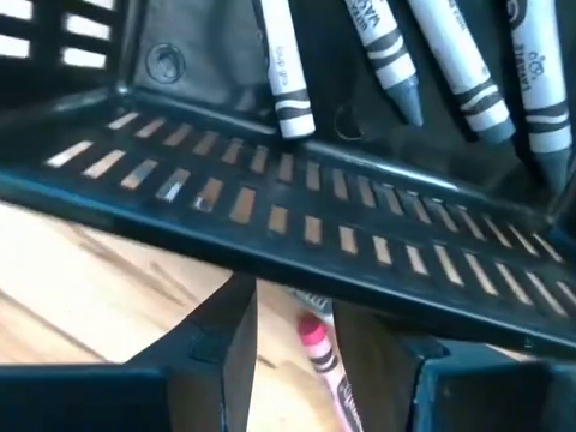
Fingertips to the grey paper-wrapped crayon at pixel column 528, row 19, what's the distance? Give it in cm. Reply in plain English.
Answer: Distance from the fingertips to the grey paper-wrapped crayon at pixel column 528, row 19: 9 centimetres.
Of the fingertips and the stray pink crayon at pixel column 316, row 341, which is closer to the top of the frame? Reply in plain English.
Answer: The fingertips are nearer the top of the frame than the stray pink crayon at pixel column 316, row 341.
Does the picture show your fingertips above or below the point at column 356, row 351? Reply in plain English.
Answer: The fingertips appear above the point at column 356, row 351 in the picture.
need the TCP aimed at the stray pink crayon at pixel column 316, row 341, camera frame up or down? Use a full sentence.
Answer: Seen from the hand camera, aiming at the stray pink crayon at pixel column 316, row 341 calls for a shift down.
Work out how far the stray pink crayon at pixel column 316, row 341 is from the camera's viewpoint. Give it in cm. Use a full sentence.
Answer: From the viewpoint of this photo, the stray pink crayon at pixel column 316, row 341 is 13 centimetres away.
